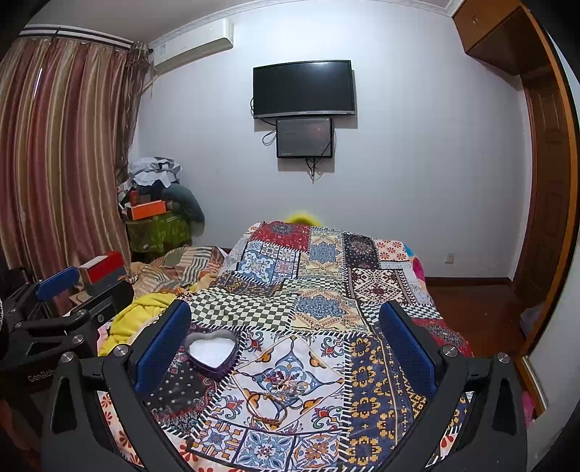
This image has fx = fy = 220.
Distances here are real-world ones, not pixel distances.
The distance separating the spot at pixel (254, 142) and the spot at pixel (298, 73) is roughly 0.6 m.
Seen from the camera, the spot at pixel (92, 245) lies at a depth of 1.4 m.
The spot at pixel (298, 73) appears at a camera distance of 1.3 m.
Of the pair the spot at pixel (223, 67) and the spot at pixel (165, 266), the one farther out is the spot at pixel (223, 67).
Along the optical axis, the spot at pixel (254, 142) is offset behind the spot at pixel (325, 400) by 1.3 m.
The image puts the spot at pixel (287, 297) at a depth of 0.6 m.
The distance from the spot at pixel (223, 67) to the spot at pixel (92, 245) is 1.9 m.
